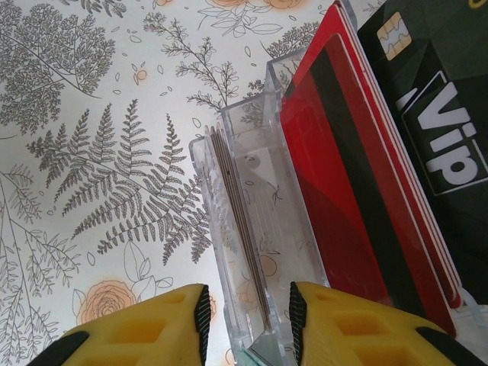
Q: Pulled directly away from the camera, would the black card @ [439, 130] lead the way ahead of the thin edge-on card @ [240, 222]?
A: no
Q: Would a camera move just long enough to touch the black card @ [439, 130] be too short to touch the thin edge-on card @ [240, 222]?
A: yes
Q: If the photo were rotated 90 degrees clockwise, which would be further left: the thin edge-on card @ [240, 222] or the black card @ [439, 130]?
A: the thin edge-on card
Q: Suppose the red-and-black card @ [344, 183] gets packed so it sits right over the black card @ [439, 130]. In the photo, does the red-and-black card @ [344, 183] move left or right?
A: right
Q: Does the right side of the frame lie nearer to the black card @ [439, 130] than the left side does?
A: yes
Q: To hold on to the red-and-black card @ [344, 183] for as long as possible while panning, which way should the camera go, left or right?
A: right
